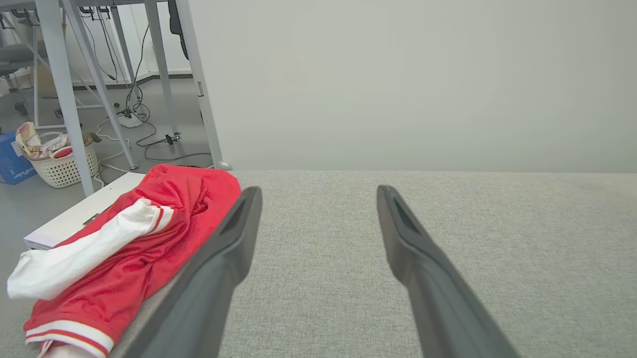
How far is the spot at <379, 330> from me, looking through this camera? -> The distance from the camera to the spot at <379, 330> is 23.4 centimetres.
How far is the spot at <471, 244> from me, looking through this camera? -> The distance from the camera to the spot at <471, 244> is 30.9 centimetres.
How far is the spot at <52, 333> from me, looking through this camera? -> The distance from the camera to the spot at <52, 333> is 21.4 centimetres.
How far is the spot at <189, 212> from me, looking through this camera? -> The distance from the camera to the spot at <189, 212> is 31.6 centimetres.
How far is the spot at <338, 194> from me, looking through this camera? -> The distance from the camera to the spot at <338, 194> is 40.1 centimetres.
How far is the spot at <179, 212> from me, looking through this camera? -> The distance from the camera to the spot at <179, 212> is 28.9 centimetres.
